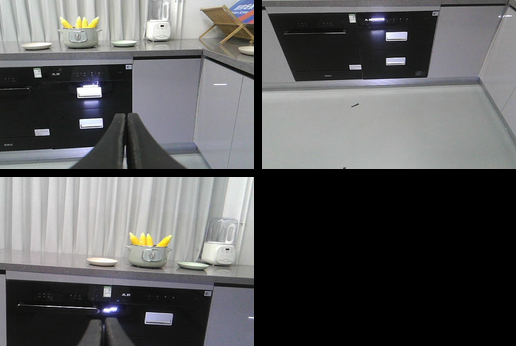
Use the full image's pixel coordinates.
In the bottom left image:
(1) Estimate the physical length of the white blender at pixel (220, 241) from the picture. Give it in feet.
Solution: 1.1
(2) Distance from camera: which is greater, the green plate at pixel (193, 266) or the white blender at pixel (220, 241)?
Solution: white blender
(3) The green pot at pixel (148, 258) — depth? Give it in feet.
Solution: 4.3
